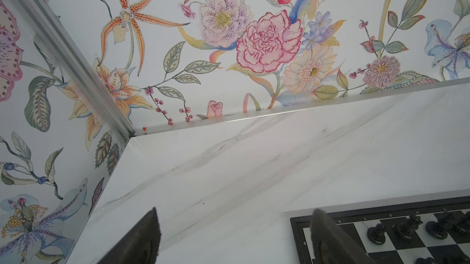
In a straight line, is the board at (396, 254) more than 500 millimetres from where the gripper's fingertips are? Reply YES or NO. NO
As seen in the frame, on which horizontal side of the black pawn at (375, 232) are the fingertips? left
moving the gripper 40 millimetres forward: do the fingertips end up past the black pawn at (375, 232)? Reply YES or NO. NO
